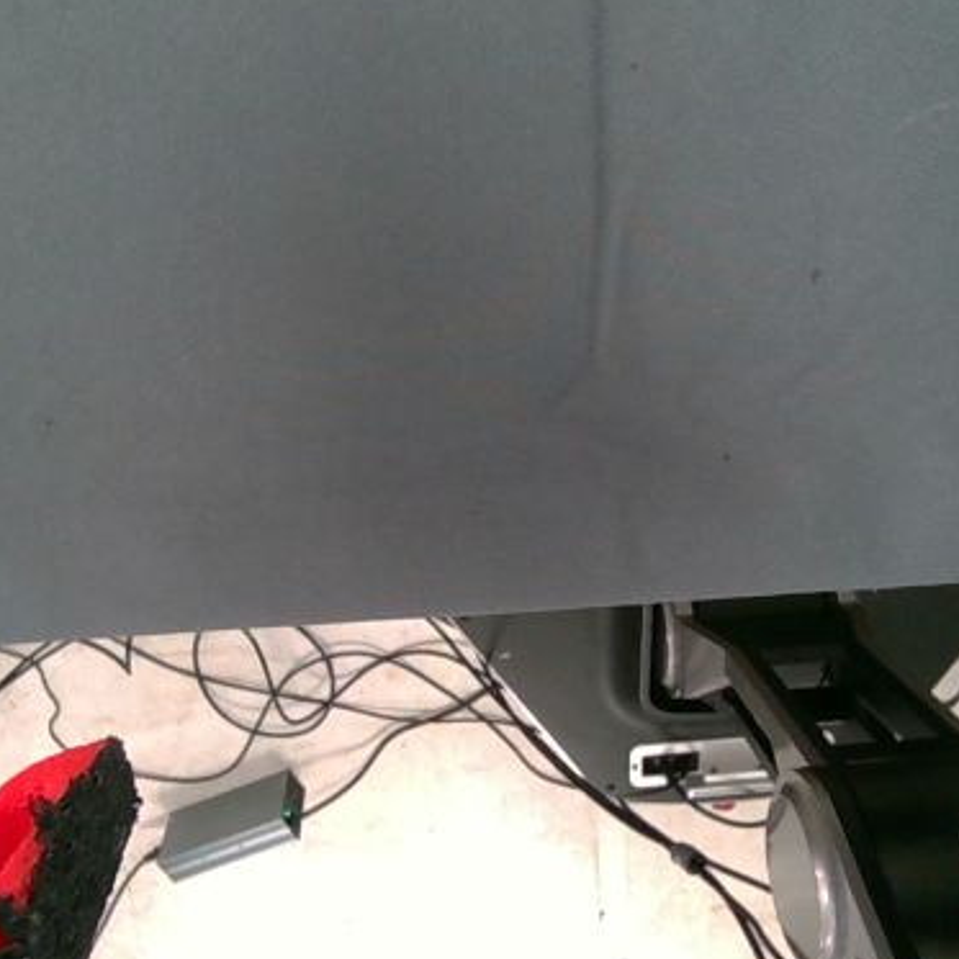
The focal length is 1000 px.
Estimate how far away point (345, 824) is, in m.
1.487
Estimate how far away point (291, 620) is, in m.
0.259
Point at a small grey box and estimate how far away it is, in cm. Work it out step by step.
Position in the image: (232, 829)
Edge pixels: (158, 852), (301, 800)
Apparent size = sqrt((301 - 158)**2 + (852 - 800)**2) = 152 px
Real size ~ 22.1 cm
Distance from the camera = focal length * real size / apparent size = 1000 * 22.1 / 152 = 145.4 cm
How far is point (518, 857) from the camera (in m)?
1.534
